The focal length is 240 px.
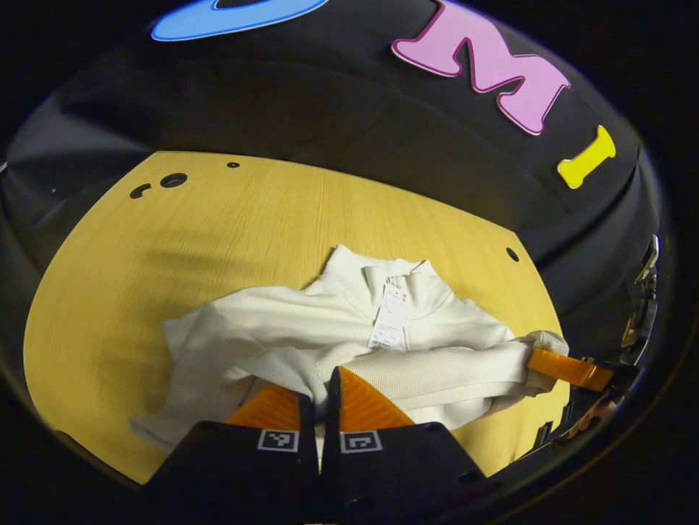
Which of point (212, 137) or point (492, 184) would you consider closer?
point (212, 137)

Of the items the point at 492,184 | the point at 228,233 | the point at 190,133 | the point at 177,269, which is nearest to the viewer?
the point at 177,269

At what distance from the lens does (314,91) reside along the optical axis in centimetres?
35.1

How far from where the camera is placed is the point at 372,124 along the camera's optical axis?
43.5 centimetres

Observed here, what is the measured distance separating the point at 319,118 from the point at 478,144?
0.383 m

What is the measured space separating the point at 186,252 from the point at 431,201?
637mm

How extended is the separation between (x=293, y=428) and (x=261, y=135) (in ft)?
2.020

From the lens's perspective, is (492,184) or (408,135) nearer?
(408,135)

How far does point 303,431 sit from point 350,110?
0.555 metres

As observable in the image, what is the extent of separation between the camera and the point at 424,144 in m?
0.471

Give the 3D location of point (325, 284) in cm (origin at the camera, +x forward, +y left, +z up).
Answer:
(31.1, 3.2, -3.3)

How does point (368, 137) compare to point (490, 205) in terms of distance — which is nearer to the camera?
point (368, 137)

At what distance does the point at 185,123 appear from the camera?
377mm

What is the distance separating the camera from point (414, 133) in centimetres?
44.5

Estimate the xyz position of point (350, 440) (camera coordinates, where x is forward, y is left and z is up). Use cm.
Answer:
(6.1, -0.3, -7.2)

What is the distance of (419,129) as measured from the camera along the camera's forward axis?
433mm

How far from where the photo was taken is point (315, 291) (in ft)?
0.982

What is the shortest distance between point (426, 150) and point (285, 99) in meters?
0.349

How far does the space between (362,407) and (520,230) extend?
3.034 feet

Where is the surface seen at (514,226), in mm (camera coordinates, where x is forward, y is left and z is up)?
(700, -619, 153)

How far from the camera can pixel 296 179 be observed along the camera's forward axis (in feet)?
1.679

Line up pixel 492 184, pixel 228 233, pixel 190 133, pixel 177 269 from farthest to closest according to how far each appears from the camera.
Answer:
pixel 492 184 > pixel 190 133 > pixel 228 233 > pixel 177 269

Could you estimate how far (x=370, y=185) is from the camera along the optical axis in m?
0.587
